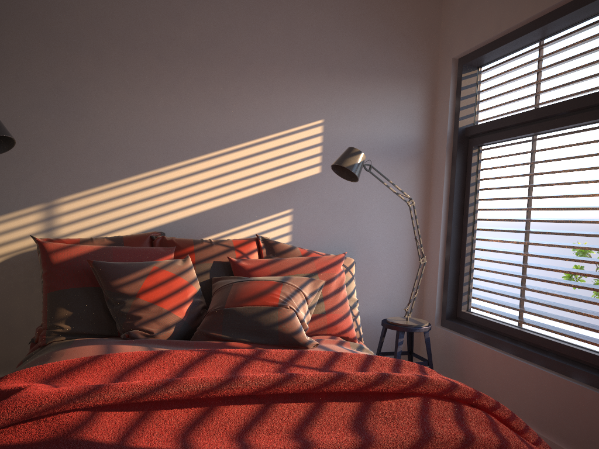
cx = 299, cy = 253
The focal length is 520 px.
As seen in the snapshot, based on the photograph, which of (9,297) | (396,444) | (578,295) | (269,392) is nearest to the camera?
(396,444)

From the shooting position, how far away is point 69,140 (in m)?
3.25

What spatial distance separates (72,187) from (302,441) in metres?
2.48

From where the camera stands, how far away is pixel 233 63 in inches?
137

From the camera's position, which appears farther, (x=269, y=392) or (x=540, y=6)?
(x=540, y=6)

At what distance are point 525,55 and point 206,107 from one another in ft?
6.73

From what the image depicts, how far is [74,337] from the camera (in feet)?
8.48

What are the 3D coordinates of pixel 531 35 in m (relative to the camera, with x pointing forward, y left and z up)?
(3.04, -1.36, 1.28)

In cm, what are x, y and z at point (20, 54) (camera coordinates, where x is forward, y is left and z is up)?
(315, 170, 121)

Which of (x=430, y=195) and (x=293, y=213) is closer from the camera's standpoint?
(x=293, y=213)

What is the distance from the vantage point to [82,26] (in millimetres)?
3226

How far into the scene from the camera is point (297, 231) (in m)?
3.69

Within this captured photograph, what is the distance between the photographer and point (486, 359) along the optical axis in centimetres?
321

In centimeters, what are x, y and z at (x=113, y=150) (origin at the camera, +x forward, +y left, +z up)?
(333, 119, 66)

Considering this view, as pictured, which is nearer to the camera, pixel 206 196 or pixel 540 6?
pixel 540 6

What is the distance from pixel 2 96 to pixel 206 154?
1258 mm

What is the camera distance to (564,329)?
112 inches

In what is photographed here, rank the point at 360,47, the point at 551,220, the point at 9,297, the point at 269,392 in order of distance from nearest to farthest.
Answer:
1. the point at 269,392
2. the point at 551,220
3. the point at 9,297
4. the point at 360,47

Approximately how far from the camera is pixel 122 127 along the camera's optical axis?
3.33m

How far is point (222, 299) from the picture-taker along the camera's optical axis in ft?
8.88

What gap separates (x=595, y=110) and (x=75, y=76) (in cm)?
299

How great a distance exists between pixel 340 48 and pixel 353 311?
1.86m

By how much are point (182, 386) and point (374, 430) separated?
604 millimetres
